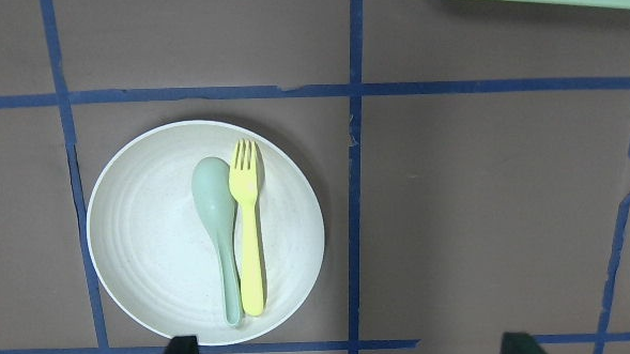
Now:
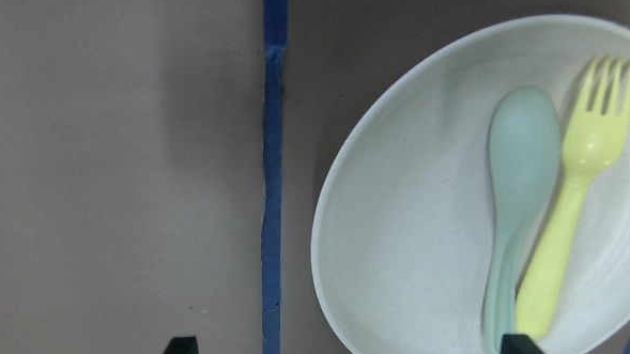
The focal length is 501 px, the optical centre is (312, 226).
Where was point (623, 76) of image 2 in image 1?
[249, 149]
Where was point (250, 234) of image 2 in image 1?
[73, 243]
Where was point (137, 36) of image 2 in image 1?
[3, 142]
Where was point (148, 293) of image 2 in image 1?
[21, 278]
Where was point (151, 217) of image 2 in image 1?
[18, 233]
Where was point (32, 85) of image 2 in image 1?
out of view
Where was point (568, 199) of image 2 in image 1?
[242, 218]
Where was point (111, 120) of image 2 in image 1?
out of view
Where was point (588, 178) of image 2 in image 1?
[247, 205]
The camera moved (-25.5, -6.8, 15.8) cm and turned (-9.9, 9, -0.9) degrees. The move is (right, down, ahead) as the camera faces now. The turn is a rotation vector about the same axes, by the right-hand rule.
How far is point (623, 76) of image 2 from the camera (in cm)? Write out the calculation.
Match in image 1: (249, 149)
Lens distortion: small
Corrected for the turn = (249, 149) rotated by (9.9, -9, 0.9) degrees = (164, 51)
Disparity in x = 164 - 623 = -459 px
Pixels from centre = 164 - 312 = -148 px
Depth = (focal length · move right - pixels from centre · move ahead) / disparity = (501 · (-25.5) - (-148) · 15.8) / (-459) = (-12775.5 - (-2338.4)) / (-459) = -10437.1 / (-459) = 22.7 cm
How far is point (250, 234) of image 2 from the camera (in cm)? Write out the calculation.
Match in image 1: (73, 243)
Lens distortion: small
Corrected for the turn = (73, 243) rotated by (9.9, -9, 0.9) degrees = (-35, 148)
Disparity in x = -35 - 250 = -285 px
Pixels from centre = -35 - 312 = -347 px
Depth = (focal length · move right - pixels from centre · move ahead) / disparity = (501 · (-25.5) - (-347) · 15.8) / (-285) = (-12775.5 - (-5482.6)) / (-285) = -7292.9 / (-285) = 25.6 cm
